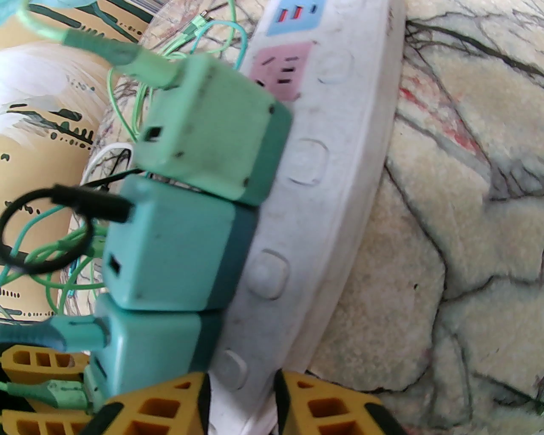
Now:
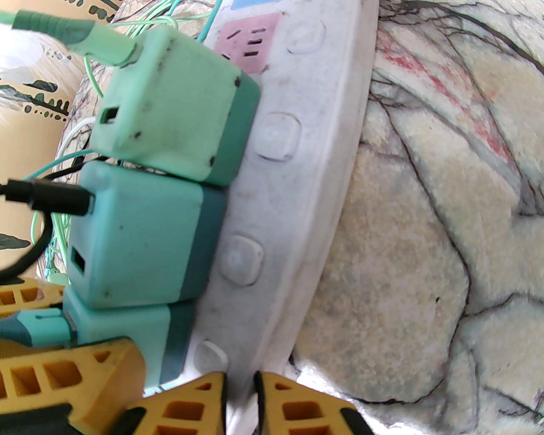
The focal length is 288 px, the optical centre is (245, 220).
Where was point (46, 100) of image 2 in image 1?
[72, 128]
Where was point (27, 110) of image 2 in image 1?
[53, 137]
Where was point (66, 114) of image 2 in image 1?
[90, 142]
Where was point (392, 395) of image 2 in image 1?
[380, 383]
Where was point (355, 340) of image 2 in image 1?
[342, 329]
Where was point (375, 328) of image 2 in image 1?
[359, 317]
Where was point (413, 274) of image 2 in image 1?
[391, 264]
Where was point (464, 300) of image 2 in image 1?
[442, 285]
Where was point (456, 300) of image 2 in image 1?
[434, 286]
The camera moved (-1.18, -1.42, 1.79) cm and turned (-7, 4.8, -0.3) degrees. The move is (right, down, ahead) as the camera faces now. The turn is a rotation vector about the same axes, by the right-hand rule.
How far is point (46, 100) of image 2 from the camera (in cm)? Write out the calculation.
Match in image 1: (72, 128)
Lens distortion: too large to triangulate
Estimated depth ≈ 36.8 cm
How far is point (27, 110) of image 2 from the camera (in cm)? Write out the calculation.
Match in image 1: (53, 137)
Lens distortion: too large to triangulate
Estimated depth ≈ 34.6 cm
